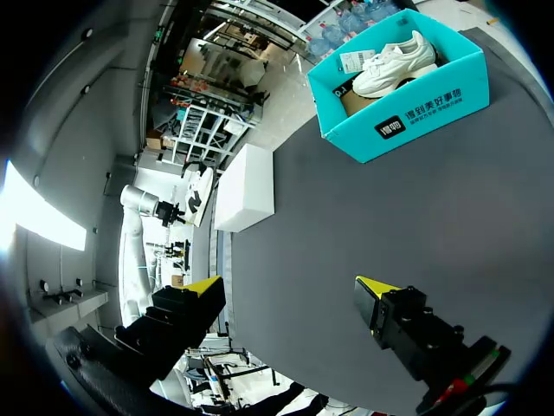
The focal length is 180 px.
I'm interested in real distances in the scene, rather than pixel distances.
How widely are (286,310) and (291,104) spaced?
2646 mm

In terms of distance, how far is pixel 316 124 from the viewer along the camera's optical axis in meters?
0.61

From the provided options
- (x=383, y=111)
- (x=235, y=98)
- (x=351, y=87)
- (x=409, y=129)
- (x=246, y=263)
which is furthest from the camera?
(x=235, y=98)

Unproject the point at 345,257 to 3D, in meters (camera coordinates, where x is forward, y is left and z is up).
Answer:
(0.435, -0.141, -0.112)

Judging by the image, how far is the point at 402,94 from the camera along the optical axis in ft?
0.70

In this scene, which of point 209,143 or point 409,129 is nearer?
point 409,129

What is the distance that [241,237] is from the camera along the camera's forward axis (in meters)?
0.95

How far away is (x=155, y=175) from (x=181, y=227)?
5.598 ft

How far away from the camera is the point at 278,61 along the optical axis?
10.702 ft

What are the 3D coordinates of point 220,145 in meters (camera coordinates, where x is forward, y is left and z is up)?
(4.084, 1.741, 1.701)

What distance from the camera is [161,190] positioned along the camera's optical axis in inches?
147.54

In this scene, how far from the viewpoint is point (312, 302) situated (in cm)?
49.2

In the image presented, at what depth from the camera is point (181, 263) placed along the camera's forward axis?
11.599 ft

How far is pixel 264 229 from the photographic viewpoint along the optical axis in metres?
0.77

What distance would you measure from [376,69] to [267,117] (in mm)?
2969

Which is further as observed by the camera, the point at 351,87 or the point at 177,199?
the point at 177,199

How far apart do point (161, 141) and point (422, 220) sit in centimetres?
509.7

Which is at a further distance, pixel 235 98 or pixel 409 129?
pixel 235 98

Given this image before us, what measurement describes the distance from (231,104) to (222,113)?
0.769ft

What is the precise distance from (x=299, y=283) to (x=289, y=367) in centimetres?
35.5

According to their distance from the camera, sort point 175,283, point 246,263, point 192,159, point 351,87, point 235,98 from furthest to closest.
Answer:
point 192,159, point 175,283, point 235,98, point 246,263, point 351,87

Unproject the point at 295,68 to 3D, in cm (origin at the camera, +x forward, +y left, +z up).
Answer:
(249.8, -9.9, 257.6)

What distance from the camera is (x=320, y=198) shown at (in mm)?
537
